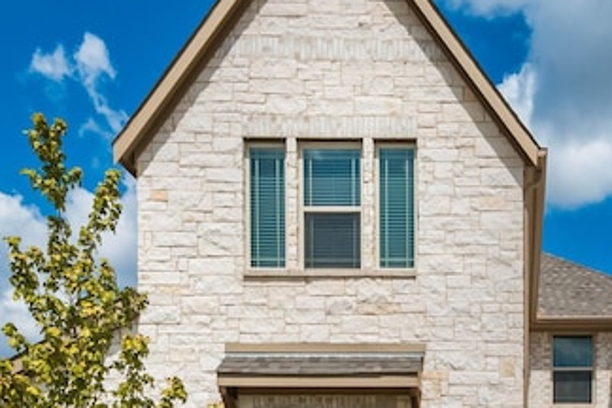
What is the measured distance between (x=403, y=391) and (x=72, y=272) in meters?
5.24

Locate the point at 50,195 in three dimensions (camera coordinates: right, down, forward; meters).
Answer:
(-2.74, -0.08, 8.69)

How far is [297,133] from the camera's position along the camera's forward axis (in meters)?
12.4

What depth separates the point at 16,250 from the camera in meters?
8.31

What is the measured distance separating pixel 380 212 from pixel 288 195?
1.50 metres

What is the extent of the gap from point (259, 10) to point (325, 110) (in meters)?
1.94

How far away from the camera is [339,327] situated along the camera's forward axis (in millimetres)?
11859

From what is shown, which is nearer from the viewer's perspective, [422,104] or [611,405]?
[422,104]

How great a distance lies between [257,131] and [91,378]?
5.52 metres

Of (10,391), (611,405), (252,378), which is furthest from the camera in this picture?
(611,405)

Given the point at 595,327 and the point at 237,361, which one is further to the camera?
the point at 595,327

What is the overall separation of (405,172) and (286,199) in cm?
194

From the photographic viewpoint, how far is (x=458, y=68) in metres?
12.2

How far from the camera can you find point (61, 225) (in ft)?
28.3

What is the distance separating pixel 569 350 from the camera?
19823mm

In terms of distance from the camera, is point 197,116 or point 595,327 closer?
point 197,116

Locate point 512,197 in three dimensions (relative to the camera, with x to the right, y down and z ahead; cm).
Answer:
(326, -11, 1188)

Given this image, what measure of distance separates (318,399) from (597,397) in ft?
35.8

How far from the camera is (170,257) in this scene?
40.2 ft

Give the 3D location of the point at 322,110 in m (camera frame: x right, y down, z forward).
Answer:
(0.27, -1.49, 12.44)

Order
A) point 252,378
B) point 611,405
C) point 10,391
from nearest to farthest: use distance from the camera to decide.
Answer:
point 10,391 → point 252,378 → point 611,405

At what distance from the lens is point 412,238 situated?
12.1 meters

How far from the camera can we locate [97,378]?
8.06 m
